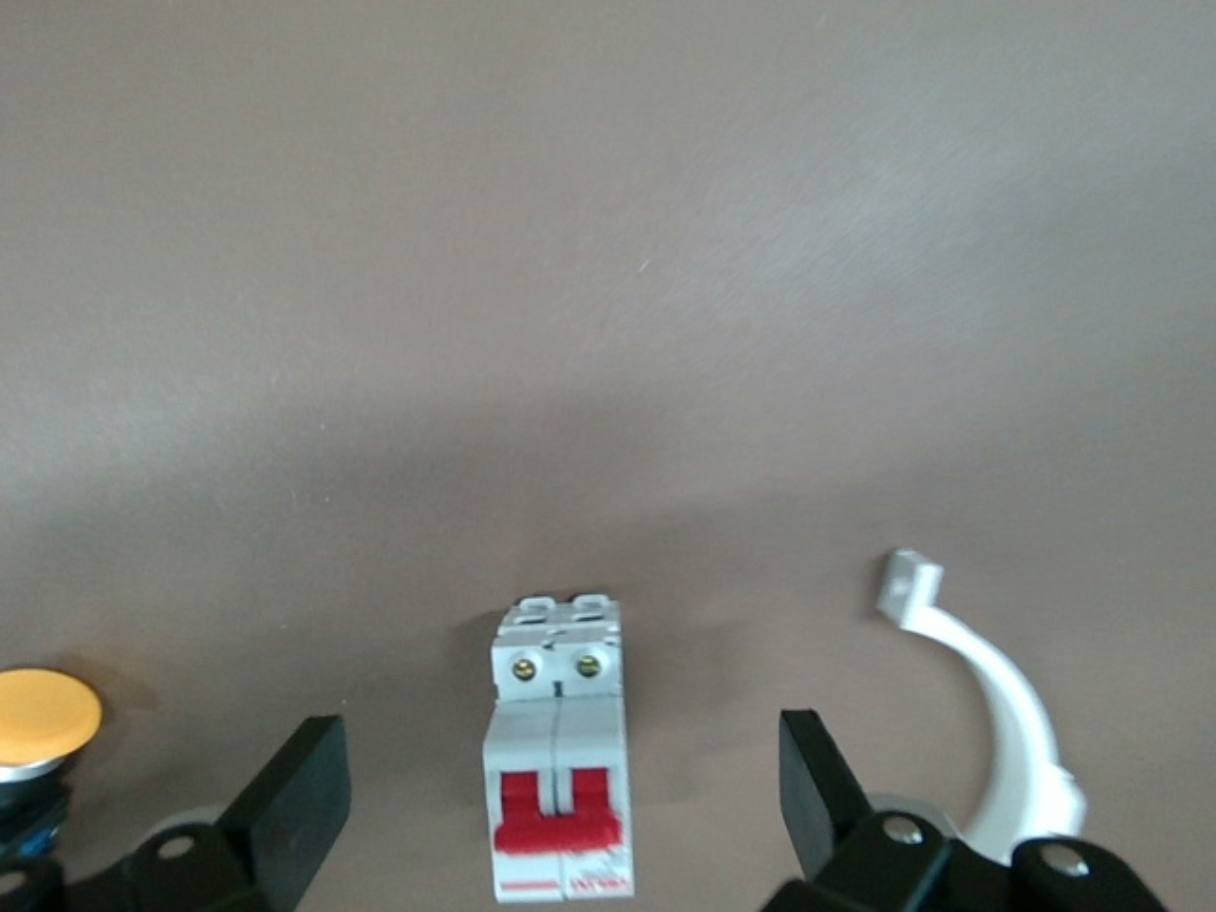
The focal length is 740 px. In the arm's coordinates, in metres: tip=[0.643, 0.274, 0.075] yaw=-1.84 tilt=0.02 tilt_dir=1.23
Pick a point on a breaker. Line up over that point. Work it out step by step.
Breaker: at (555, 770)
Going straight down, the gripper lands at: (575, 658)
Gap right in the image ≈ -0.004 m
Gap up in the image ≈ -0.021 m
Image right, in the arm's axes = (cos(yaw), sin(yaw)) = (cos(-1.84), sin(-1.84)) = (-0.266, -0.964)
Image up, in the arm's axes = (-sin(yaw), cos(yaw)) = (0.964, -0.266)
Move = gap right * image right + gap up * image up = -0.004 * (-0.266, -0.964) + (-0.021) * (0.964, -0.266) = (-0.019, 0.009) m
New position = tip + move = (0.643, 0.274) + (-0.019, 0.009) = (0.624, 0.283) m
Distance to move = sqrt((-0.019)^2 + 0.009^2) = 0.021 m
Already lined up (within 0.02 m)? 0.021 >= 0.02, so no
